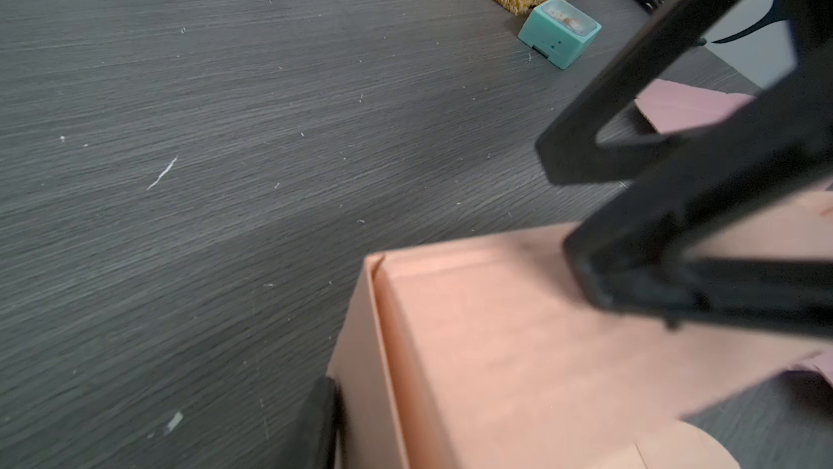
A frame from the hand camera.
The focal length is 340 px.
<question>left or right of the gripper, the teal cube clock?
(A) left (B) right</question>
<answer>(B)</answer>
<question>What is the depth gap between the gripper fingertips and the teal cube clock, along the approach direction only?
(A) 305 millimeters (B) 197 millimeters</question>
<answer>(A)</answer>
<question>What's the fingertip-to-target distance if the target is the box at (518, 397)?
(A) 92 millimeters (B) 53 millimeters</question>
<answer>(B)</answer>
